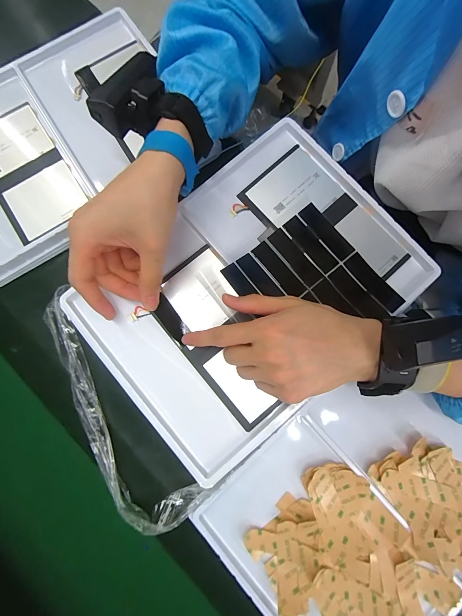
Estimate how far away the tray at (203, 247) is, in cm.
30.4
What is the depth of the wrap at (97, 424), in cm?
29.2
